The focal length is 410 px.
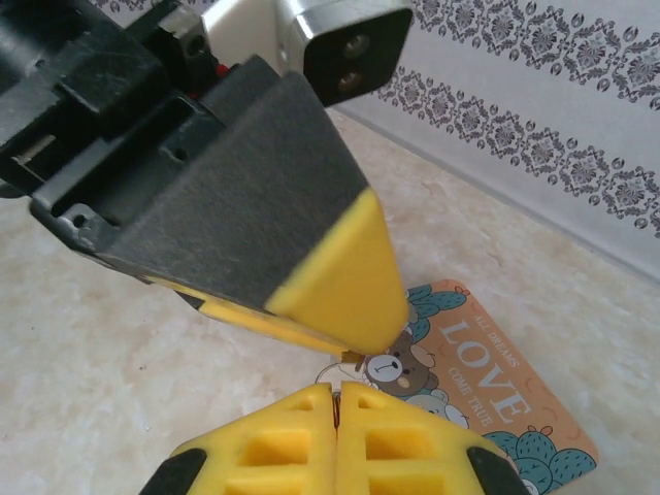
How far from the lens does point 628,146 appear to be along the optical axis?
48.8 cm

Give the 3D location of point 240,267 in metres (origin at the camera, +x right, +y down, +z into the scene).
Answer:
(-0.017, 0.003, 0.079)

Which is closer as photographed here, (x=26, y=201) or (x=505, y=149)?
(x=26, y=201)

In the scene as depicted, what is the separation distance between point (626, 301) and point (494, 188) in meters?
0.24

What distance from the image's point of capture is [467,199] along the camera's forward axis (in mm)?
594

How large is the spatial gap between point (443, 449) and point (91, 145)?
0.09 m

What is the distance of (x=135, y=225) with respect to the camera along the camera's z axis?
0.08 metres

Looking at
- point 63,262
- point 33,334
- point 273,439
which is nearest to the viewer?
point 273,439

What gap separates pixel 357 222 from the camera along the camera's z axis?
84 mm

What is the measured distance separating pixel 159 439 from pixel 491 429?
0.826 feet

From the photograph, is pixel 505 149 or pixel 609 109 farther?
pixel 505 149

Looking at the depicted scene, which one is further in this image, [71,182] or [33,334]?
[33,334]

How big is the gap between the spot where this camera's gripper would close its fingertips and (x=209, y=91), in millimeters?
79

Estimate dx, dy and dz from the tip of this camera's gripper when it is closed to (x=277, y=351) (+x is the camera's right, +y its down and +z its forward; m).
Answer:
(-0.051, 0.060, 0.294)

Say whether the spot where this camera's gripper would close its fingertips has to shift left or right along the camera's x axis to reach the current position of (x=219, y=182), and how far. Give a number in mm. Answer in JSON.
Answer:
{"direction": "left", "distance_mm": 23}

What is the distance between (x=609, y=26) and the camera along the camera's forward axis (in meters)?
0.46

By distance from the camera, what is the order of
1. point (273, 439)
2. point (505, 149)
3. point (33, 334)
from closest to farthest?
point (273, 439) < point (33, 334) < point (505, 149)

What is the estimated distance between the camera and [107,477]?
298mm

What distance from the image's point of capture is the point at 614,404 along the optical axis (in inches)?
14.59

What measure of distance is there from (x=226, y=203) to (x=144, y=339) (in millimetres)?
354

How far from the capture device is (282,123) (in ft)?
0.29

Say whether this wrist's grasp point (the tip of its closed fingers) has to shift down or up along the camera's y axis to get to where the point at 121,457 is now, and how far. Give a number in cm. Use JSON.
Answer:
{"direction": "down", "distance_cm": 12.3}

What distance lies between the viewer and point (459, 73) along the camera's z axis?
612 millimetres

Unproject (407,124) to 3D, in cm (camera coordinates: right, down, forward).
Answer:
(13.8, -22.6, 71.7)

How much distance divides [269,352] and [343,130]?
46.4 cm

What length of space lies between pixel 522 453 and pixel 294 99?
27.3cm

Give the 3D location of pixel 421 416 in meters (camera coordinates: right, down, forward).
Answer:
(0.017, 0.030, 0.074)
